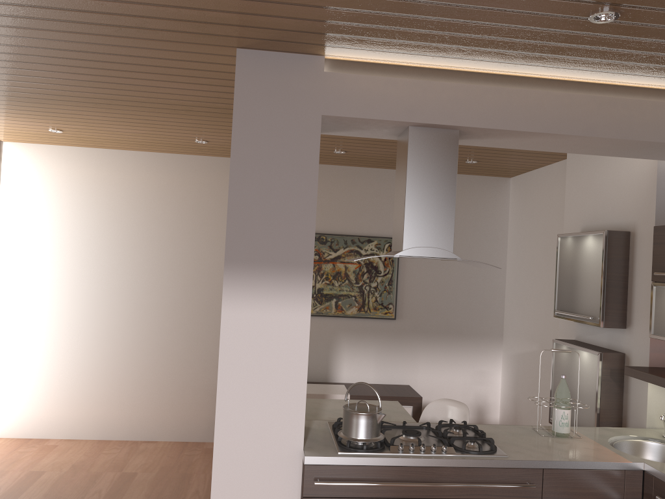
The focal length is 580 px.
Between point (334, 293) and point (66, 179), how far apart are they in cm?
272

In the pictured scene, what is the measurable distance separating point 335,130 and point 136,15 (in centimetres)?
108

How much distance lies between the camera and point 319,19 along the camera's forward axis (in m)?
2.24

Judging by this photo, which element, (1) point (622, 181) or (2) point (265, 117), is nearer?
(2) point (265, 117)

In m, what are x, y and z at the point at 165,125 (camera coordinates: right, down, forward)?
(-1.23, -0.92, 4.24)

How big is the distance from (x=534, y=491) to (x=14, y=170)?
5016 mm

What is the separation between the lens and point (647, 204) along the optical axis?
3.41m

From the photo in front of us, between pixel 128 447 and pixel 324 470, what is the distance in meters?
3.29

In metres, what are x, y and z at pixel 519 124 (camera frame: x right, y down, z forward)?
(0.89, -0.59, 2.73)

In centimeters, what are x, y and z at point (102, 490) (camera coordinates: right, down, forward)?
(-168, 176, 422)

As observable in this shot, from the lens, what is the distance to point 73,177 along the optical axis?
17.5 feet

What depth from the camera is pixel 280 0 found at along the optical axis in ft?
6.86

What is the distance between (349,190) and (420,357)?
5.82 feet

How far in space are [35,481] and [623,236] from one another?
4471mm

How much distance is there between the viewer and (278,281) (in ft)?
8.54

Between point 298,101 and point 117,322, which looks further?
point 117,322

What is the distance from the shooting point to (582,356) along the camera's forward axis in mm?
3727

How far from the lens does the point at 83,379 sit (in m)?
5.32

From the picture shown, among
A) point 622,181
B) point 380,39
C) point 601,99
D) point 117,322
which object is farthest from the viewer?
point 117,322

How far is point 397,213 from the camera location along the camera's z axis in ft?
9.47

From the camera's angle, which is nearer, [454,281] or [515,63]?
[515,63]

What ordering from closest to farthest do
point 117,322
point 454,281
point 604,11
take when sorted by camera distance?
1. point 604,11
2. point 117,322
3. point 454,281

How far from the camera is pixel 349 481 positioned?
2543 mm
